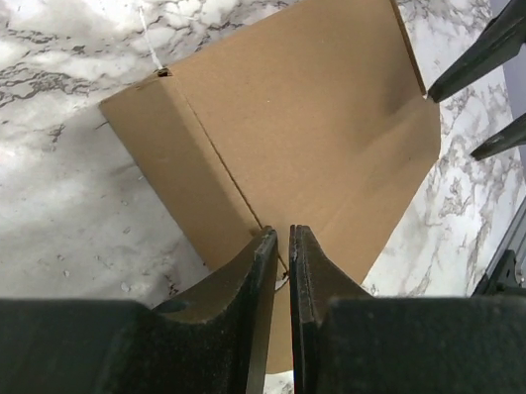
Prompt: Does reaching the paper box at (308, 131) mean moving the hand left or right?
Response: right

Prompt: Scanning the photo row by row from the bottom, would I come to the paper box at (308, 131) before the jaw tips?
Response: no

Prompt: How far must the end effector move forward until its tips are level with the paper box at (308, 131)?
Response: 4.8 cm

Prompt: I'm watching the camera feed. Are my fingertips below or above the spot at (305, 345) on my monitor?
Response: above

